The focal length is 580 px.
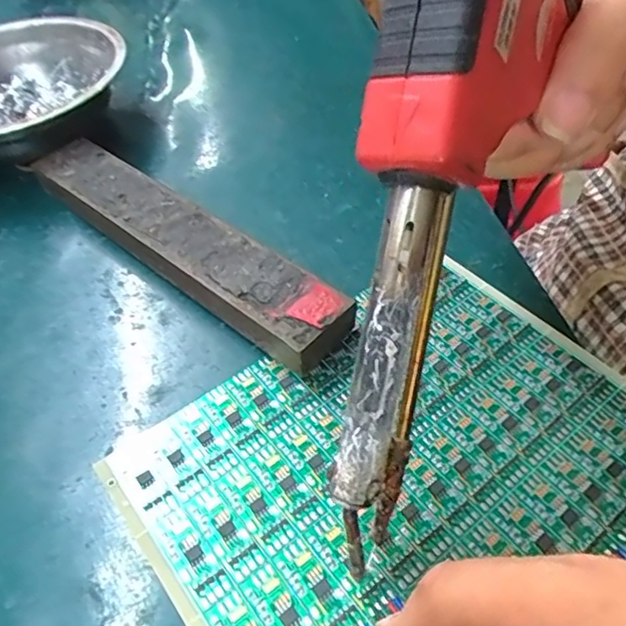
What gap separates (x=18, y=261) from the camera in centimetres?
27.4

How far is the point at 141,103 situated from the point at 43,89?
58mm

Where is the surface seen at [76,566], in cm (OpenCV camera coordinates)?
(-7.3, 7.8, 17.9)

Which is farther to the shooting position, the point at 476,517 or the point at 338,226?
the point at 338,226

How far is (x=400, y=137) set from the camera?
0.137 m

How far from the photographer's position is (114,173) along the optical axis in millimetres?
281

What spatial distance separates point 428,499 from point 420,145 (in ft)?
0.367

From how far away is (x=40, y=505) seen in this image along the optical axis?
191mm

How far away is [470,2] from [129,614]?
18.6 cm

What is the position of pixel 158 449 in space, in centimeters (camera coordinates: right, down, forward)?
(-5.4, 4.8, 20.2)

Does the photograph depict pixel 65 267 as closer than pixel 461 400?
No

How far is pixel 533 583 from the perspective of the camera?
11.5 centimetres

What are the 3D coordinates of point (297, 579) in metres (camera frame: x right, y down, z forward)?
(-0.005, 0.079, 0.172)

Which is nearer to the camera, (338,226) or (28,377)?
(28,377)

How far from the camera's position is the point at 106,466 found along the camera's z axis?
0.655 feet

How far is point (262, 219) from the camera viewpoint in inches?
11.09

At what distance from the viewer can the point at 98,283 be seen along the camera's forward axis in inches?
10.24

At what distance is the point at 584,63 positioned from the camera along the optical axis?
0.169 metres

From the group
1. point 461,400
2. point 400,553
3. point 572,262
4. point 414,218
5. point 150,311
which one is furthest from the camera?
point 572,262

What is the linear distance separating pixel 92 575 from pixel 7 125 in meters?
0.272

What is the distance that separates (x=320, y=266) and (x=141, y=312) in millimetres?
81

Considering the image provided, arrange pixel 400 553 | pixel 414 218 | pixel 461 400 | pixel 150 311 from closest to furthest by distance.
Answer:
pixel 414 218 → pixel 400 553 → pixel 461 400 → pixel 150 311

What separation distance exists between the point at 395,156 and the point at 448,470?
0.351ft
